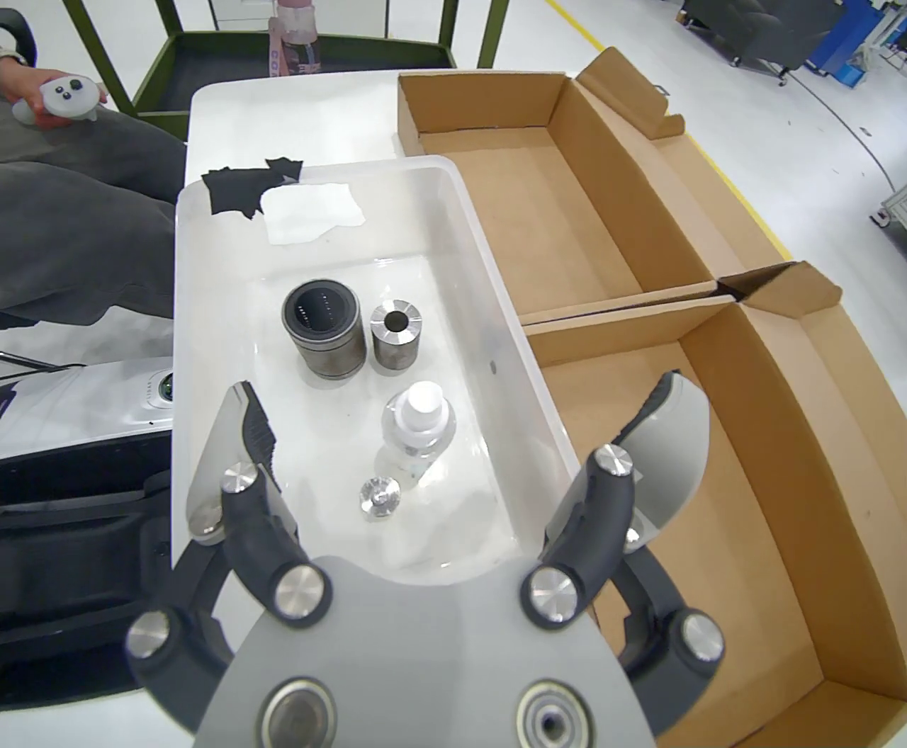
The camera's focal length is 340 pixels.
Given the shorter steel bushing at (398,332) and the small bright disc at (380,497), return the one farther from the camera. shorter steel bushing
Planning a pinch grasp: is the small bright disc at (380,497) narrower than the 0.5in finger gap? Nope
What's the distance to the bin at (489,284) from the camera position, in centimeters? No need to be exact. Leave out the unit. 22
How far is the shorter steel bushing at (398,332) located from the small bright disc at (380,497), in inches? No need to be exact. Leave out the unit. 5
